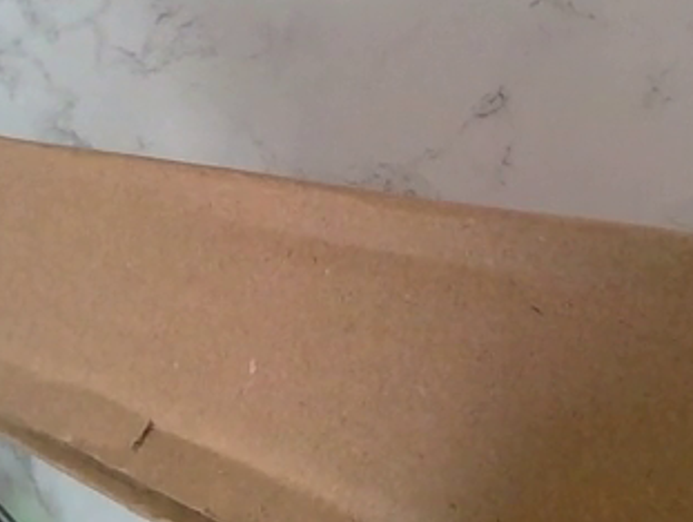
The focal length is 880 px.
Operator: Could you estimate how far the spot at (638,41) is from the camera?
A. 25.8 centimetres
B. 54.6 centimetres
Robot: A.
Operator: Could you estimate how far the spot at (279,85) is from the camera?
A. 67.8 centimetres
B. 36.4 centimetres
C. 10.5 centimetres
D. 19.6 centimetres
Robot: B.
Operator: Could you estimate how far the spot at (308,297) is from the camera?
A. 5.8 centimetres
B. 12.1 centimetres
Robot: B.
